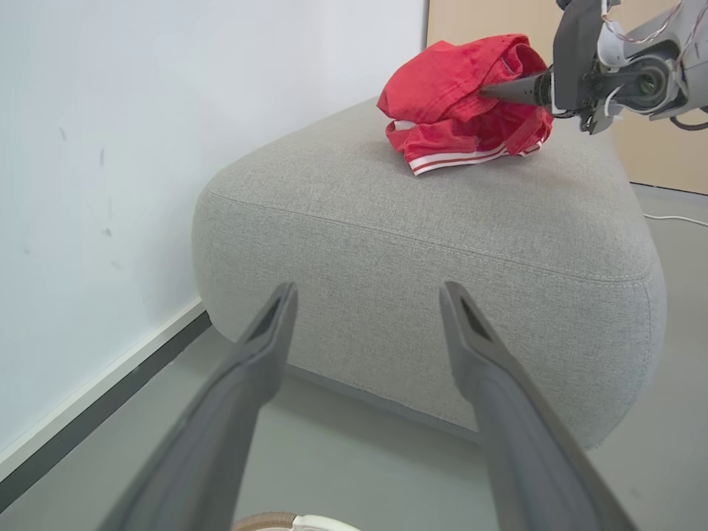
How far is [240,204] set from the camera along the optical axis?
0.414m

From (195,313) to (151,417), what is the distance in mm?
176

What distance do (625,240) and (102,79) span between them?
0.593 meters

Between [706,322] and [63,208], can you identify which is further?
[706,322]

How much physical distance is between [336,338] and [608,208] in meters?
0.319

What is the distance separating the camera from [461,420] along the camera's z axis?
390 millimetres

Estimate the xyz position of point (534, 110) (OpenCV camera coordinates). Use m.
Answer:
(0.190, -0.162, 0.370)

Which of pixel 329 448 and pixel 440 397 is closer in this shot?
pixel 440 397

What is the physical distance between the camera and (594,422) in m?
0.335

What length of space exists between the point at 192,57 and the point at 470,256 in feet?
1.602

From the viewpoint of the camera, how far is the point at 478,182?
0.384m

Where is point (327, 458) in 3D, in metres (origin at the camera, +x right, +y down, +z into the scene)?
(-0.035, 0.260, 0.467)

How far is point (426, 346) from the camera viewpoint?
1.183 feet

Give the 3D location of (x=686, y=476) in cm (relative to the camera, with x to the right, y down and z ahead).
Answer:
(44.9, 28.3, 42.7)

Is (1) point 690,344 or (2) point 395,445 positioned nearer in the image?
(2) point 395,445

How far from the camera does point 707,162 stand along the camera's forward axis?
1100mm

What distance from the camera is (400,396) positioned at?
41.0 centimetres

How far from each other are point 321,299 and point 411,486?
27.3 cm

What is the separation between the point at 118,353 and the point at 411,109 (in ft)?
1.681

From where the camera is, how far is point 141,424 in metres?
0.503

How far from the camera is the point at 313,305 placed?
399 millimetres

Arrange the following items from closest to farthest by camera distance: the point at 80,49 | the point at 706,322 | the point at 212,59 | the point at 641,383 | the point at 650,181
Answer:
the point at 641,383
the point at 80,49
the point at 212,59
the point at 706,322
the point at 650,181

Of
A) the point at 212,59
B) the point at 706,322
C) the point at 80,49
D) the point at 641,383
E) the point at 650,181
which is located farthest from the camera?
the point at 650,181
